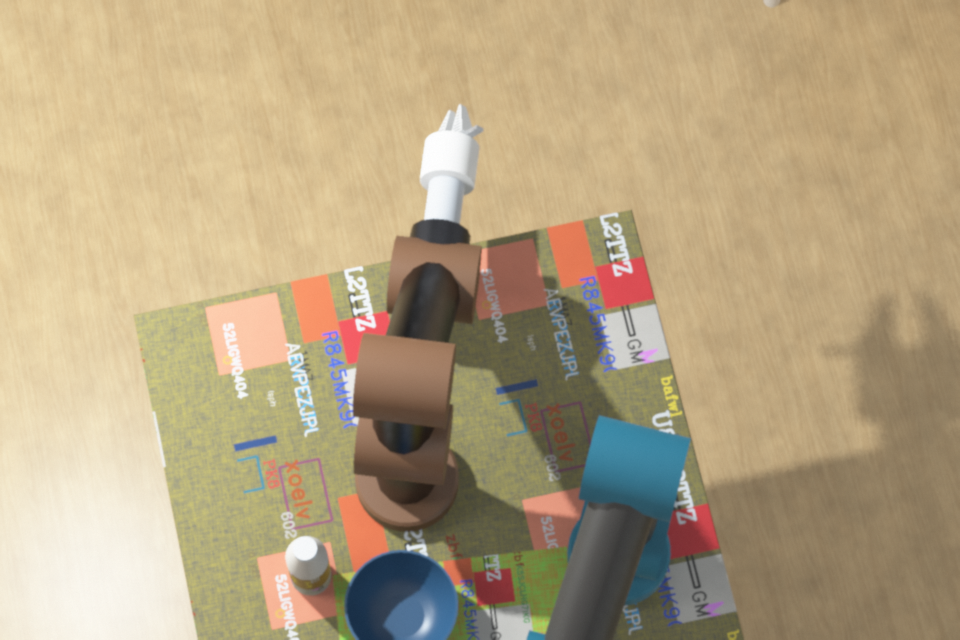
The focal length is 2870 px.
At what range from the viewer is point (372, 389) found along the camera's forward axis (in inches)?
135.06

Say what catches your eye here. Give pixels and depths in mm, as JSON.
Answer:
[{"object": "bowl", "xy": [401, 598], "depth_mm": 3736}]

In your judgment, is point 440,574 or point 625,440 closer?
point 625,440

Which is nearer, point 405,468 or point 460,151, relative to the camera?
point 405,468

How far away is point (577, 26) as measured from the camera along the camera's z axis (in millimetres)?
4842

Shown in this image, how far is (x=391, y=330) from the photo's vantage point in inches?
139.42

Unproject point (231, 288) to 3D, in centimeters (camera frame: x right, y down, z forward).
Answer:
(-40.5, -5.1, 468.7)

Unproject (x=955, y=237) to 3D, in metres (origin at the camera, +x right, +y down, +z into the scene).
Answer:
(0.781, -0.135, 4.719)

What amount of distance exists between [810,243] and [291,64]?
916 mm

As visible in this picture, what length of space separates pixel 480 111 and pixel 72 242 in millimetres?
709

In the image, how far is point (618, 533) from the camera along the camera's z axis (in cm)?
334.3

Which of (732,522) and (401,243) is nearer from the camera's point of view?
(401,243)

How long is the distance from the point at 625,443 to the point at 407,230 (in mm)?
1461

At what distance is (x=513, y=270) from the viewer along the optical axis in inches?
153.14

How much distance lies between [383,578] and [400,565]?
0.03 metres

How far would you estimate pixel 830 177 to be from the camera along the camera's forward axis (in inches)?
187.12

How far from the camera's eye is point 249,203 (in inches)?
186.45

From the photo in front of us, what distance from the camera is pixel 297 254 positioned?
4.71 metres
